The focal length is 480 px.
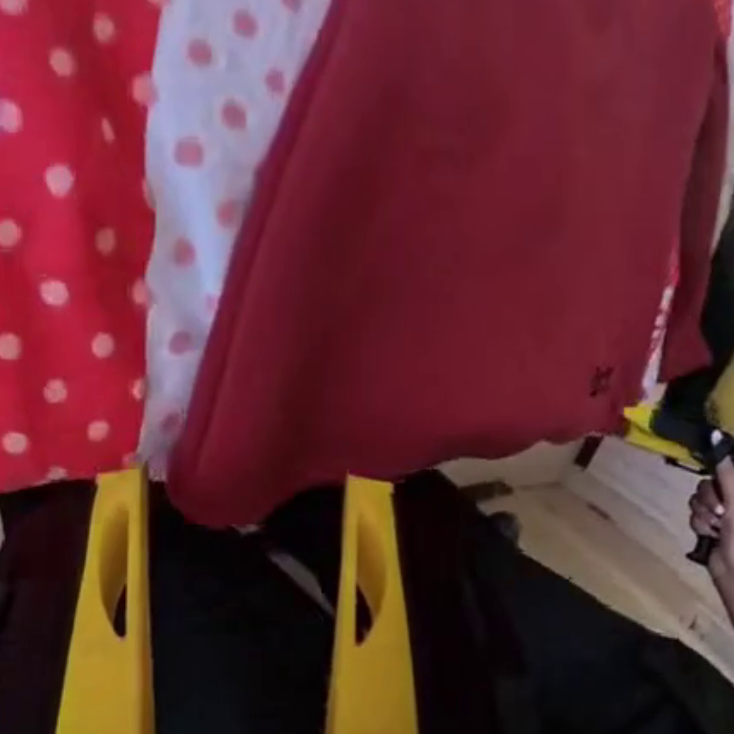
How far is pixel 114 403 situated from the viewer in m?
0.14

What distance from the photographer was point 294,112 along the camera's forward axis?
0.15m

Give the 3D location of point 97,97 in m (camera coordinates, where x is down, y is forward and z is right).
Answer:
(-0.075, 0.105, -0.064)

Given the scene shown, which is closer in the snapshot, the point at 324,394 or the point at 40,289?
the point at 40,289

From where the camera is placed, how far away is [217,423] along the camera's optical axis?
0.531ft

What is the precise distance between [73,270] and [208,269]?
0.142 ft

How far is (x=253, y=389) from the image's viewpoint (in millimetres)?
166

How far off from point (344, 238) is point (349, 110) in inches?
1.73

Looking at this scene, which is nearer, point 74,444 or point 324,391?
point 74,444

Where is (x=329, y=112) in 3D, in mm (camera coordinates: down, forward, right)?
(-83, 151, -8)

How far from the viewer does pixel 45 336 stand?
0.12 metres

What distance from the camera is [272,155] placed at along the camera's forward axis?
149 mm

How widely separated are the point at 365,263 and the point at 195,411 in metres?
0.08

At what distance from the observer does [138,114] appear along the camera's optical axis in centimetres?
11.7

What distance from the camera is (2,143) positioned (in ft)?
0.30

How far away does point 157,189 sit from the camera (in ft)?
0.42

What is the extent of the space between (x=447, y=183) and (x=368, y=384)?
3.55 inches

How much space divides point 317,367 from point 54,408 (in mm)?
96

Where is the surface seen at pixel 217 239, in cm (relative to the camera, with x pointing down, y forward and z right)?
(-4.1, 14.6, -4.4)

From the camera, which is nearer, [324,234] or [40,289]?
[40,289]
